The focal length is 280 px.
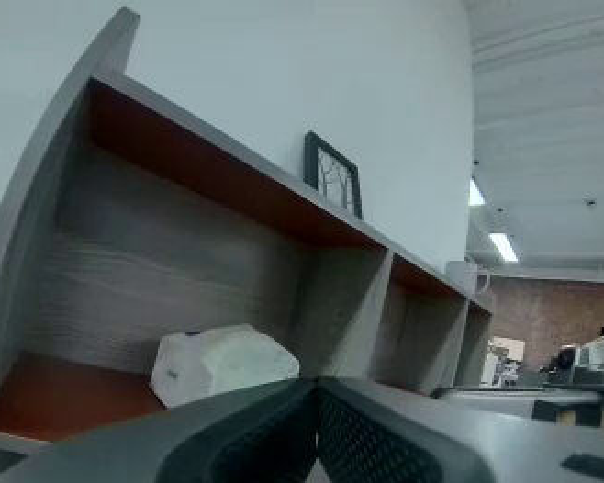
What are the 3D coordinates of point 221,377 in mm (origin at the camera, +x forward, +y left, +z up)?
(200, 63, -105)

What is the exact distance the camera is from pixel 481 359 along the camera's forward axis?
61.8 centimetres

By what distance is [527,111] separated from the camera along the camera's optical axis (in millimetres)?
1620

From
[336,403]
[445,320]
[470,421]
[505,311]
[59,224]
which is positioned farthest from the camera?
[505,311]

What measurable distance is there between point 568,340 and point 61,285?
5.27 metres

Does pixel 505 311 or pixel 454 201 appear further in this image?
pixel 505 311

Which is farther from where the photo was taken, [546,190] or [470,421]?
[546,190]

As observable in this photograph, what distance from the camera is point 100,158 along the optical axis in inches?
9.12

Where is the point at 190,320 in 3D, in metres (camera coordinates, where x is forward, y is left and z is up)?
(0.292, 0.125, -0.088)

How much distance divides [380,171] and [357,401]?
494mm

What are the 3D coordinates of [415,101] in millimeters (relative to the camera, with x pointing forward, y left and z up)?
(632, -290, 361)

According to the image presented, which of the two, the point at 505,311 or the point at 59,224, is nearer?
the point at 59,224

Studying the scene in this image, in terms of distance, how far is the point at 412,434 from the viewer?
0.06 metres

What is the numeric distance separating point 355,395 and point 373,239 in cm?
20.7

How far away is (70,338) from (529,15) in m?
2.23

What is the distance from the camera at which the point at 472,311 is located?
61.8cm

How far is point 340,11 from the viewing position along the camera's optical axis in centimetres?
45.6

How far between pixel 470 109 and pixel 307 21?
2.960 feet

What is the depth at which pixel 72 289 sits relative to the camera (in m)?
0.22

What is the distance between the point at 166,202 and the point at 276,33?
0.31 metres

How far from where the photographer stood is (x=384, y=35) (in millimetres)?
554

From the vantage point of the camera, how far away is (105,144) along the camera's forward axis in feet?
0.72

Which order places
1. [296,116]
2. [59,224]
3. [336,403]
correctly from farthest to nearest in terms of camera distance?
[296,116] → [59,224] → [336,403]
